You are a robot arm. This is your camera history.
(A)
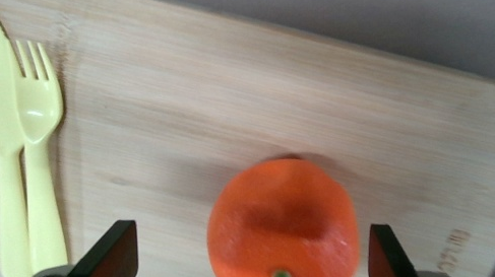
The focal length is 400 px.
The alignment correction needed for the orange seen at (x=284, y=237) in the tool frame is 0.5 in right and 0.0 in up.
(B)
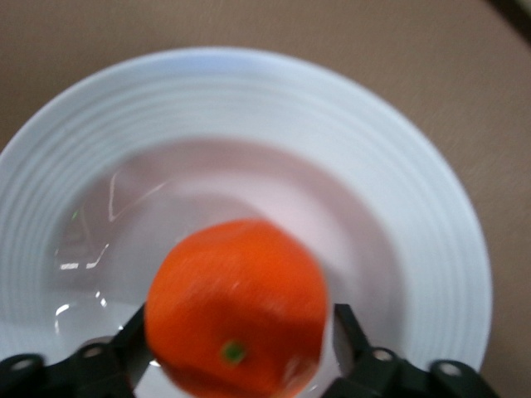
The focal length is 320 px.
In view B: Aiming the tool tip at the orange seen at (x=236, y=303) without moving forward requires 0.0 in left and 1.3 in up.
